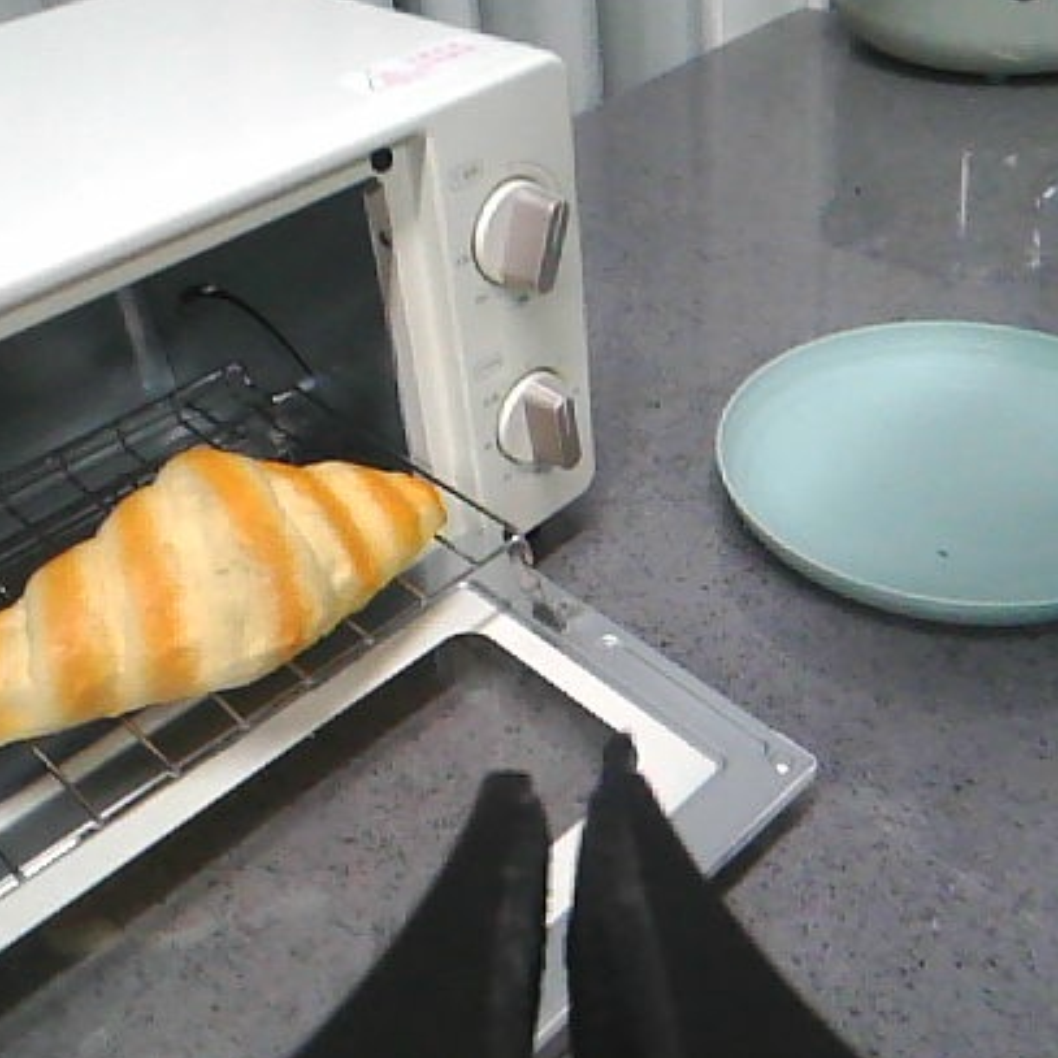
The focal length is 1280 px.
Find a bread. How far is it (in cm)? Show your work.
Position in the image: (235, 560)
Edge pixels: (113, 514), (243, 683)
Size in pixels = √((243 − 113)² + (683 − 514)²) = 213 px
True size ≈ 6.2 cm
Distance = focal length × true size ÷ size in pixels = 1280 × 6.2 ÷ 213 = 37.3 cm
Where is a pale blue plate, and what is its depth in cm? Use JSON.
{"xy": [952, 474], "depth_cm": 54.7}
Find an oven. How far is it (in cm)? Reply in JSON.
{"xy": [61, 248], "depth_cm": 32.3}
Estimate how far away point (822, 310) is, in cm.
67.6
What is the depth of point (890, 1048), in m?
0.35
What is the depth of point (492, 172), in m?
0.41
